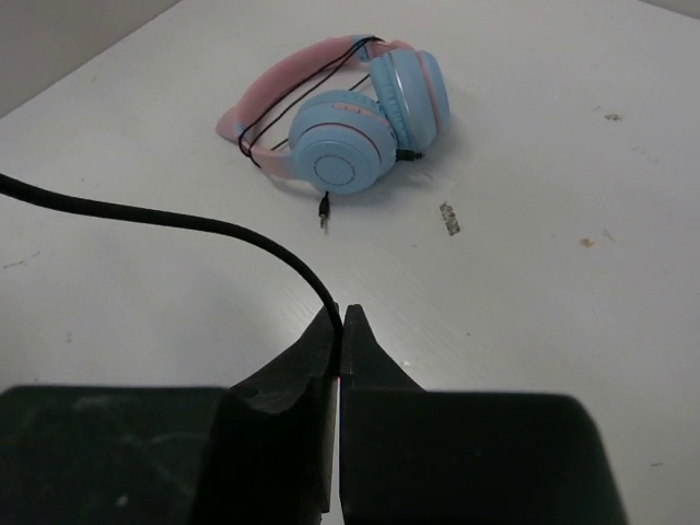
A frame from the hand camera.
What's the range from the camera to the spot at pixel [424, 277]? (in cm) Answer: ~32.4 centimeters.
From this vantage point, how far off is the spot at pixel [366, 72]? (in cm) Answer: ~44.2 centimeters.
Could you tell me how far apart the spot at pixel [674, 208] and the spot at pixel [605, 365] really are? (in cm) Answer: ~13.4 centimeters.
